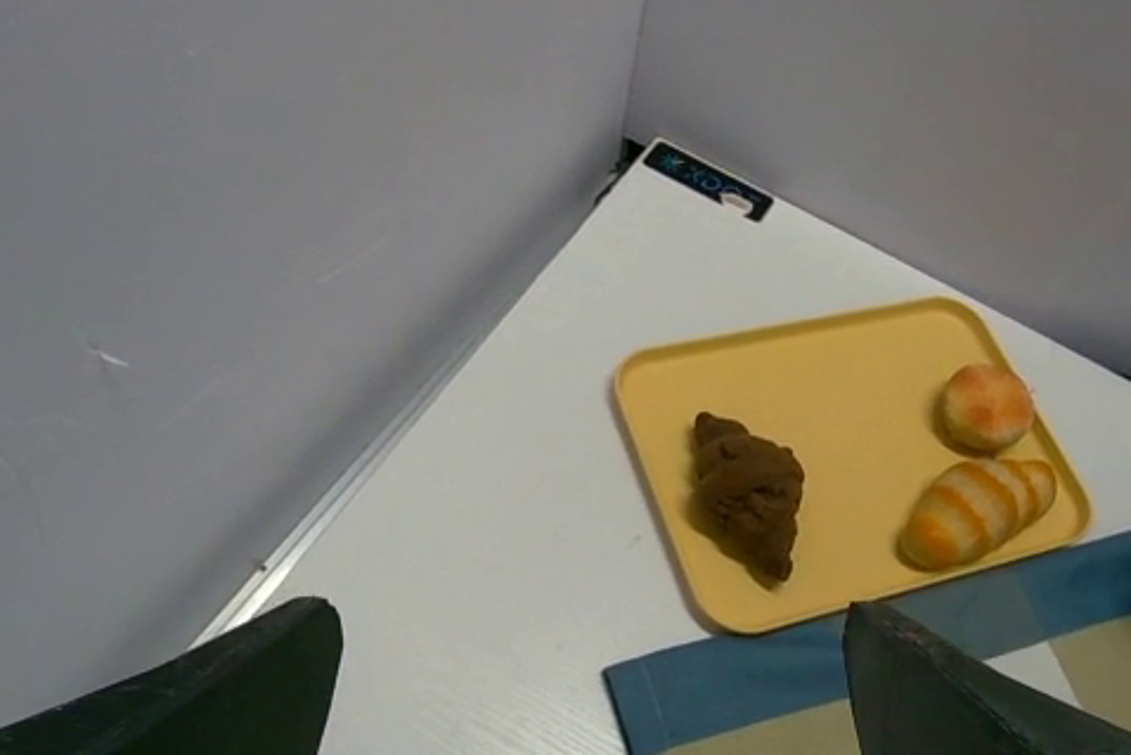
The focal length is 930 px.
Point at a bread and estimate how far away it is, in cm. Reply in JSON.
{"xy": [978, 502], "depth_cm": 61.6}
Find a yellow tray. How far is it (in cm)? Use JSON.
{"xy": [841, 389], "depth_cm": 68.5}
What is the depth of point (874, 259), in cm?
75.6
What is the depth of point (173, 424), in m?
0.450
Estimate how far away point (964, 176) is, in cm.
68.9
